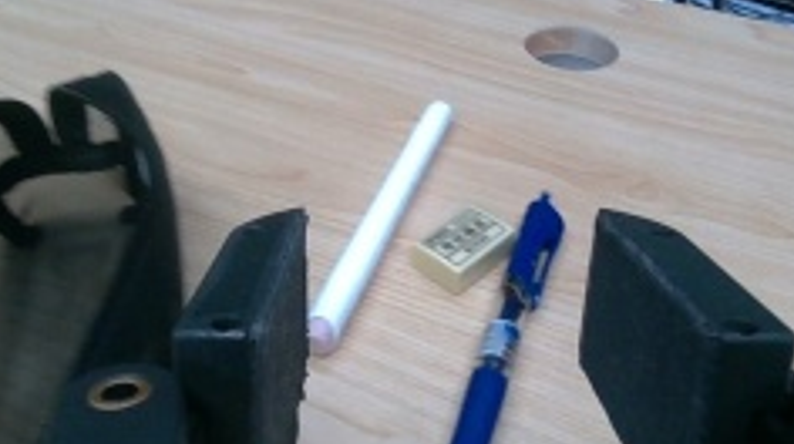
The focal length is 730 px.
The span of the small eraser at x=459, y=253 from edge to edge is 23 mm.
